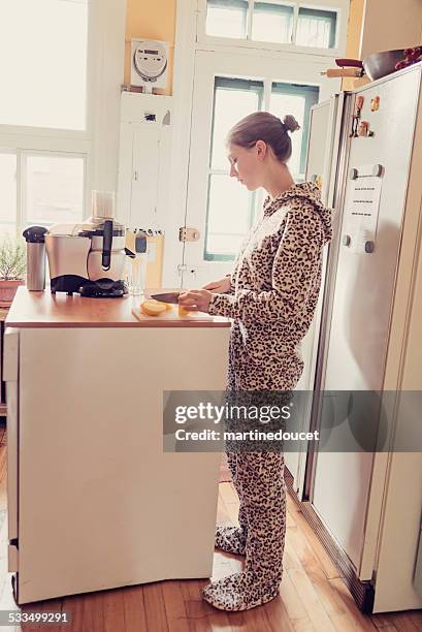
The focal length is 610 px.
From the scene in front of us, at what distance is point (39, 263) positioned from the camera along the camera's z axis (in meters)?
2.09

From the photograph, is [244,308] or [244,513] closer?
[244,308]

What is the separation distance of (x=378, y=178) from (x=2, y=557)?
1.73 metres

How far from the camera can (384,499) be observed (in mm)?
1846

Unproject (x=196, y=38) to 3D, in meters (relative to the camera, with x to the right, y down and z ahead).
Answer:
(-0.07, -1.39, 3.05)

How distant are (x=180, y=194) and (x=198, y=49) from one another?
0.73 metres

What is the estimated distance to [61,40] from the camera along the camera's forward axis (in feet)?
9.99

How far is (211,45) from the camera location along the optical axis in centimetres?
307

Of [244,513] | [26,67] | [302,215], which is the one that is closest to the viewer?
[302,215]

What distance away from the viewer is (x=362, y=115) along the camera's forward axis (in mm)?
1995

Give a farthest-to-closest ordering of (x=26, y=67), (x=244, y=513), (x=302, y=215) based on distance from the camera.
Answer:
(x=26, y=67)
(x=244, y=513)
(x=302, y=215)

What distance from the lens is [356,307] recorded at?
199cm

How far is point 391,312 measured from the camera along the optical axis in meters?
1.75

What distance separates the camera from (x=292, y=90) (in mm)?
3240

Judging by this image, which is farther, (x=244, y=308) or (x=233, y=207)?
(x=233, y=207)

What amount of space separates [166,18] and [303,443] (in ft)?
7.02

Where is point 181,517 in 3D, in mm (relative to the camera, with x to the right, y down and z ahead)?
(-95, 642, 1930)

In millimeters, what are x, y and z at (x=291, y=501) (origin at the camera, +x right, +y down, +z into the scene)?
(341, 785, 2568)

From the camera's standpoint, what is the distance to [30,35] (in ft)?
9.95

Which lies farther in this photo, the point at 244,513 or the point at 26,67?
the point at 26,67

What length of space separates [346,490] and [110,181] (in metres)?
1.91

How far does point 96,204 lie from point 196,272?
4.10ft

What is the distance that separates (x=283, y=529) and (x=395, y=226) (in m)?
0.99
